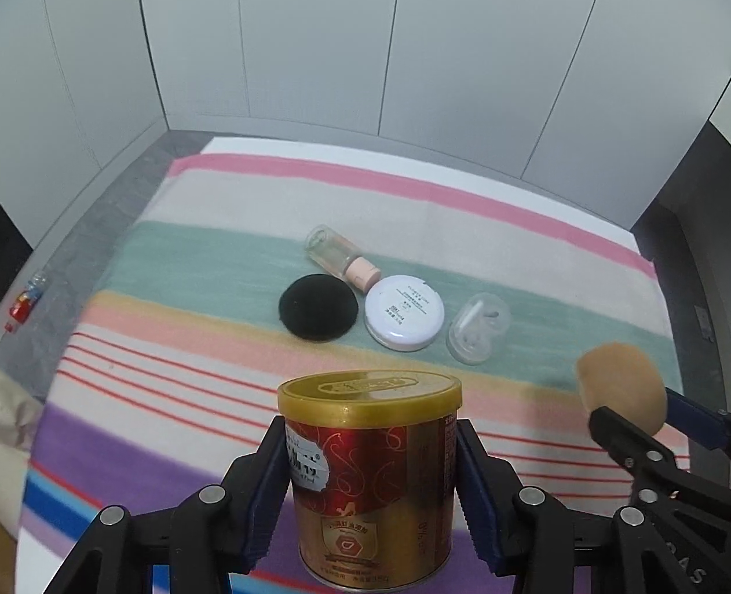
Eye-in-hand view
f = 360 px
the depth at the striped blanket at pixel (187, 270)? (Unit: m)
0.269 metres

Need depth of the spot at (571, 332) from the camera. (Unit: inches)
10.5 inches

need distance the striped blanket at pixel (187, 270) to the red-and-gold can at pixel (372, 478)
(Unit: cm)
25.1 centimetres

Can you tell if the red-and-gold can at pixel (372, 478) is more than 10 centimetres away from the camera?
no

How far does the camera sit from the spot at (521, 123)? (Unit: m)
0.869 metres

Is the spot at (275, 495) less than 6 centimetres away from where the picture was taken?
no

